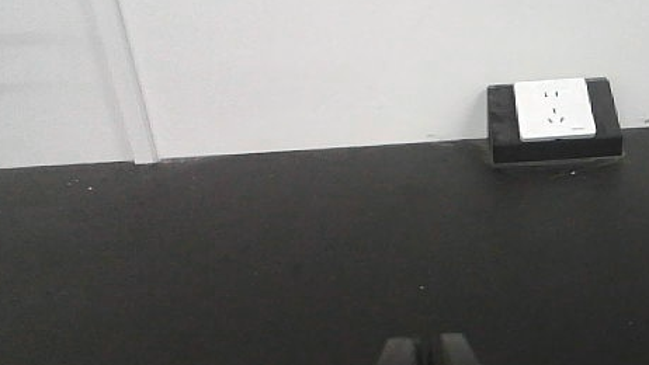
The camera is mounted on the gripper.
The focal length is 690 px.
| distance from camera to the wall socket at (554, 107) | 80.3 cm |
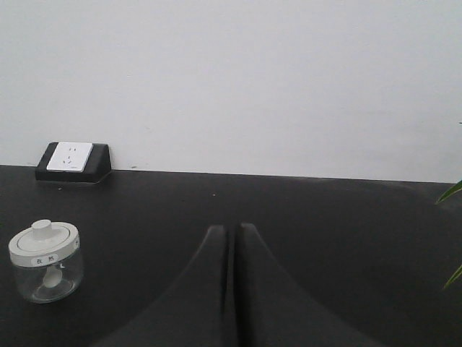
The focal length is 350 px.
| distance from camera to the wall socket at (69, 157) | 85.4 cm |
